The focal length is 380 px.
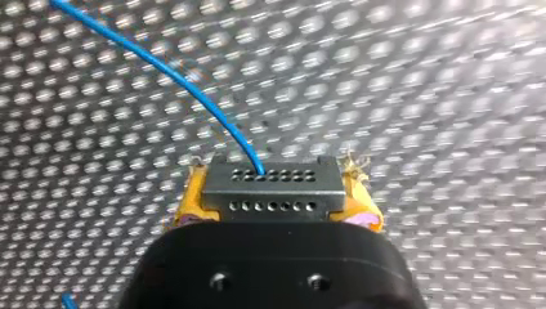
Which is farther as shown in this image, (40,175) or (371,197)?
(40,175)

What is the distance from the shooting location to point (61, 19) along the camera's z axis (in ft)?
0.85

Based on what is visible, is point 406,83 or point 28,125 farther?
point 28,125

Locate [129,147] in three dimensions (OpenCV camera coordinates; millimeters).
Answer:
(-108, -9, 292)

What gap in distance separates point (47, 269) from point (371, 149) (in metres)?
0.32

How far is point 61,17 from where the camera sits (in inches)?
10.20

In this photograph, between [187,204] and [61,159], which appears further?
[61,159]

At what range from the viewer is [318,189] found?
118 millimetres

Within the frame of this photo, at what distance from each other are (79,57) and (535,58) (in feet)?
0.94

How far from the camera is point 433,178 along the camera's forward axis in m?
0.26

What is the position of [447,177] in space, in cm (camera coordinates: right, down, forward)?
(11.7, 1.2, 25.8)

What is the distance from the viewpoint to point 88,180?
0.31m

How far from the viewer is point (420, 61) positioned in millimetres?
232

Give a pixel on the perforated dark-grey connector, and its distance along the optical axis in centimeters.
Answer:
[271, 205], 12.0 centimeters

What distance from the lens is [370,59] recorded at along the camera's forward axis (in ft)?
0.77

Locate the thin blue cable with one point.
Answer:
(187, 88)

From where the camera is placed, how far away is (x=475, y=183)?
0.842ft

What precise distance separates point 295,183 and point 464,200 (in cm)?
18.9

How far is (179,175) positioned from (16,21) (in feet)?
0.51
